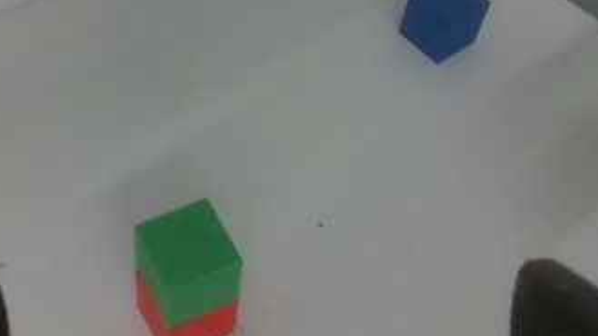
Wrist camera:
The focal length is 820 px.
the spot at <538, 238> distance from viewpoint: 64 cm
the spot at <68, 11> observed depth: 73 cm
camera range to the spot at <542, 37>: 76 cm
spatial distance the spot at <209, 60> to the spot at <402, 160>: 19 cm
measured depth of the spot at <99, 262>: 60 cm
